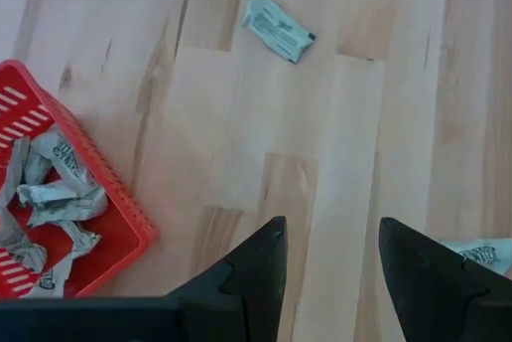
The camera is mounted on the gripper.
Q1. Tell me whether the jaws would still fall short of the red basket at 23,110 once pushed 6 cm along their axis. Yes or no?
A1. Yes.

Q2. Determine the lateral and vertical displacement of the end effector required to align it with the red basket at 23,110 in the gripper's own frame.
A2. You'd move 21.4 cm left and 2.1 cm up.

